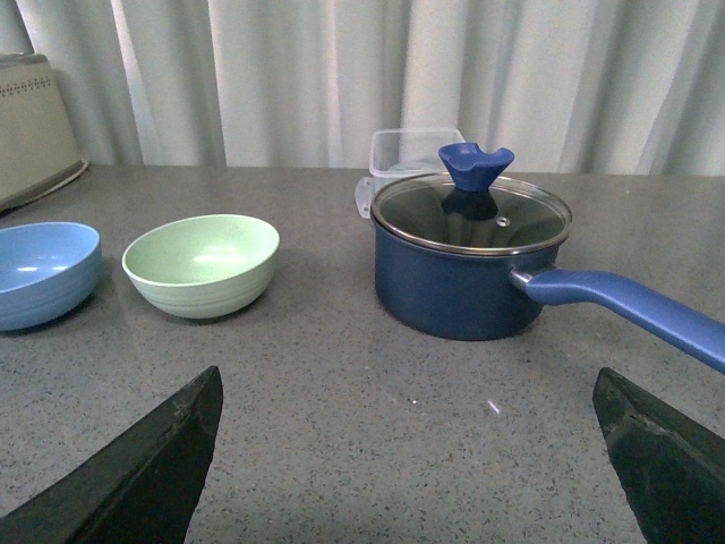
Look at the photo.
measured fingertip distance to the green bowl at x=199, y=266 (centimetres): 39.2
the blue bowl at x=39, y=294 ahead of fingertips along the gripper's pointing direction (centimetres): 22.4
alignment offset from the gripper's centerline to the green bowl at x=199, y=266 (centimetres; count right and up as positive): -17.2, -14.7
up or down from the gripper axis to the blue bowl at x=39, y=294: down
